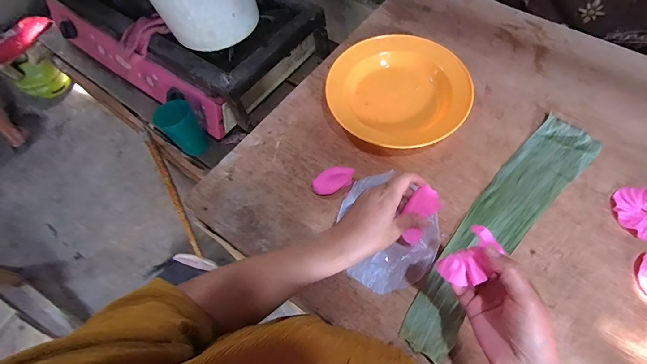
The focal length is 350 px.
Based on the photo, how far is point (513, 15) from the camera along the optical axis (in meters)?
0.617

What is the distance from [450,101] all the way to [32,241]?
197.1 centimetres

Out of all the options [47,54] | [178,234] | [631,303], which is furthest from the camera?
[178,234]

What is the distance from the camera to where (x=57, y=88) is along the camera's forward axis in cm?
197.8

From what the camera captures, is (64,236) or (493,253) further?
(64,236)

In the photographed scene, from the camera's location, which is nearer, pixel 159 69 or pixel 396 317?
pixel 396 317

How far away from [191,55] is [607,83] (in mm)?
779

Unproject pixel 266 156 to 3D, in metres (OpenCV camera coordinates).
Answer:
(-0.084, -0.039, 0.530)

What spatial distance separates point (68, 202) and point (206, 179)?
164.6 cm

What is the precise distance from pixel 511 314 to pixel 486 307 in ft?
0.148

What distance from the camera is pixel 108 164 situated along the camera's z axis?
1869 millimetres

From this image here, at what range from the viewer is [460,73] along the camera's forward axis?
514 mm

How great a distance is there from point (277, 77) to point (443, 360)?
68.6cm

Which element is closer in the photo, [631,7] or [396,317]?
[396,317]

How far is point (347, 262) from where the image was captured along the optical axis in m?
0.379

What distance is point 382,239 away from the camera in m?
0.383

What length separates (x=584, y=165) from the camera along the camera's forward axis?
1.534 feet

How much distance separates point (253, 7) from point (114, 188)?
4.858ft

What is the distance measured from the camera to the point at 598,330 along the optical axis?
1.251 feet

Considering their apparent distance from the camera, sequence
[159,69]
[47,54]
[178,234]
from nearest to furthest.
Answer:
[159,69]
[47,54]
[178,234]

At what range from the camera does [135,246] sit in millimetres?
1567

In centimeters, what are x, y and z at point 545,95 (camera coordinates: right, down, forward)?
(35.6, -13.8, 52.3)

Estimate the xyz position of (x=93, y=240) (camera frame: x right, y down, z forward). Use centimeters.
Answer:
(-108.0, 27.1, 173.5)
